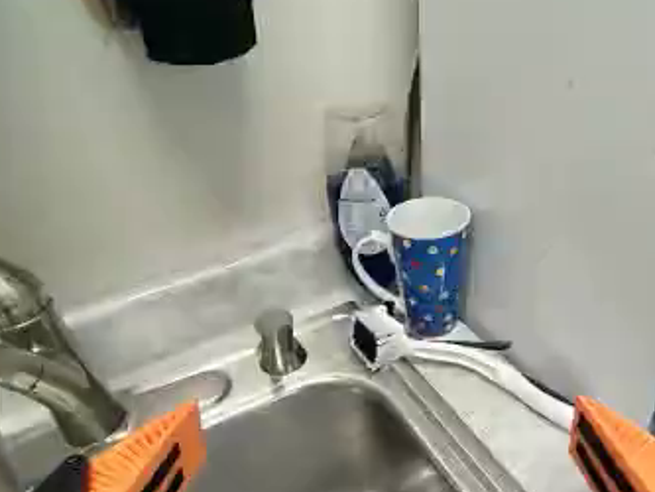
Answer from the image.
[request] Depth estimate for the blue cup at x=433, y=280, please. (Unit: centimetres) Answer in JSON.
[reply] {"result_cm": 48.8}
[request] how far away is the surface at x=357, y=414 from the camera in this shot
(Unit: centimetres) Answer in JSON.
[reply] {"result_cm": 50.0}
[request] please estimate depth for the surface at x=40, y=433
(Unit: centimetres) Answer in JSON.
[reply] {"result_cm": 49.3}
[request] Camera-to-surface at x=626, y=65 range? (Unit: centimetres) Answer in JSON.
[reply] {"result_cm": 29.3}
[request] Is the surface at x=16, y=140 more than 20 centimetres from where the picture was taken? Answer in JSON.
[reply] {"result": true}
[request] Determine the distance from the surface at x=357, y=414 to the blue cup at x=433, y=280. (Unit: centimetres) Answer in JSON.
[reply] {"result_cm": 17.0}
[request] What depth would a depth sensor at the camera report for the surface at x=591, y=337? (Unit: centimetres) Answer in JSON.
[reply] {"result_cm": 37.2}
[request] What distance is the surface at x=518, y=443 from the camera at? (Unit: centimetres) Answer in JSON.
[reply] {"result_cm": 39.8}
